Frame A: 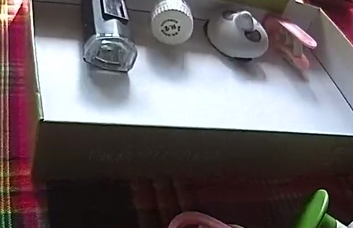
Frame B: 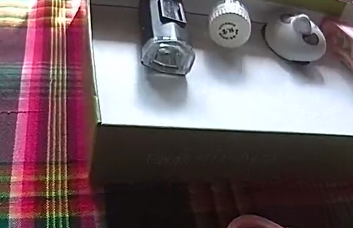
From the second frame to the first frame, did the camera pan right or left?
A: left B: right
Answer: B
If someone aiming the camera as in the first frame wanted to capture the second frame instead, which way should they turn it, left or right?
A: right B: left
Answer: B
